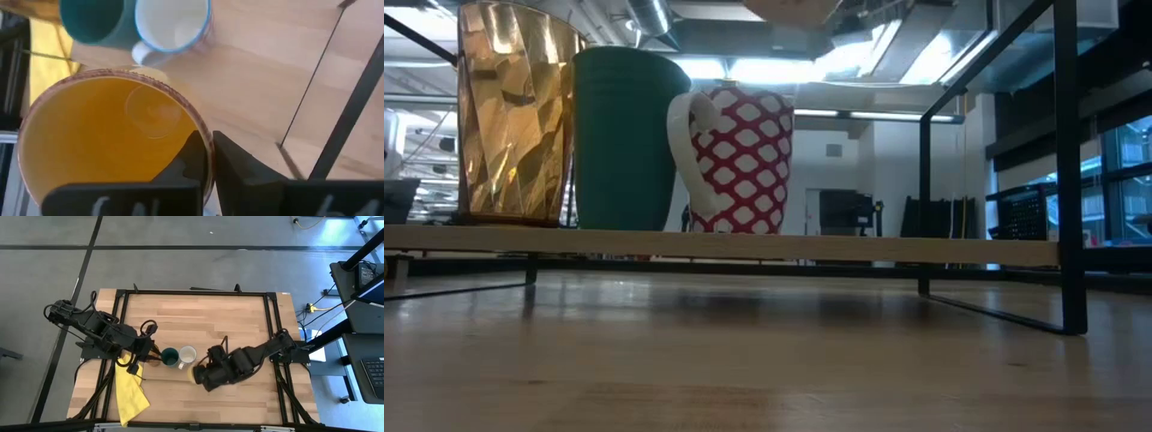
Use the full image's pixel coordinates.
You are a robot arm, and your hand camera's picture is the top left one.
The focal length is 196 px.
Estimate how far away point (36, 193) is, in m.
0.092
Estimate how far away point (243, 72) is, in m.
0.290
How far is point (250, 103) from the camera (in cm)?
28.9
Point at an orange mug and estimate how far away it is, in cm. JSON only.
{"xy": [113, 144], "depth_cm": 14.4}
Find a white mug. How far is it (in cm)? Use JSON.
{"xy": [173, 23], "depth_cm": 21.2}
